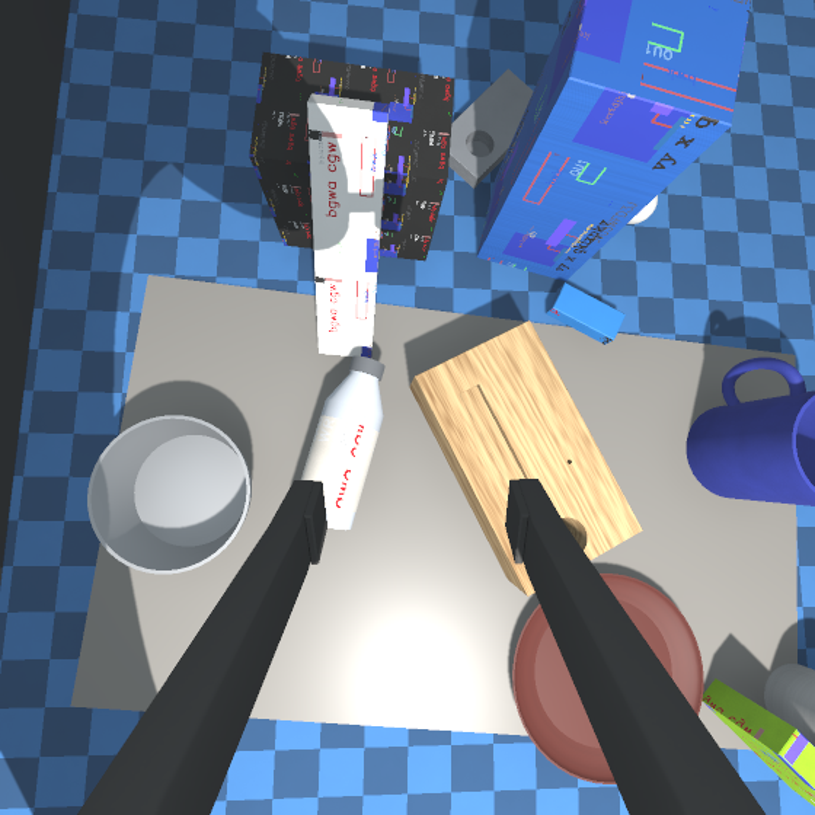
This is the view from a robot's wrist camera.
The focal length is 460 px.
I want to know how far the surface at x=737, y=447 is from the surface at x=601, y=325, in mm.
roughly 153 mm

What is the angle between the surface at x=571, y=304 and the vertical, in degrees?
roughly 90°

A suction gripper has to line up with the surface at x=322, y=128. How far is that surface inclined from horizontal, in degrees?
roughly 55°

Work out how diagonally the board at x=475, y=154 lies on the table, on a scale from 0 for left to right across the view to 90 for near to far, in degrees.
roughly 48°

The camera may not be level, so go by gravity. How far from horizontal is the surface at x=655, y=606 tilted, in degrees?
roughly 22°

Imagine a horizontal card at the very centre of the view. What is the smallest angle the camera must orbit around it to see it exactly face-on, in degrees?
roughly 8°

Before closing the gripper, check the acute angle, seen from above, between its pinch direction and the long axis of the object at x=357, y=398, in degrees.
roughly 74°

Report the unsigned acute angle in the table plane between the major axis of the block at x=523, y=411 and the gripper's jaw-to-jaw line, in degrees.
roughly 63°

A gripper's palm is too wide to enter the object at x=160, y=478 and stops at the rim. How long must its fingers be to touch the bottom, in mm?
roughly 44 mm

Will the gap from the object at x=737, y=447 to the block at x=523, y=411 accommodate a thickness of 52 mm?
yes

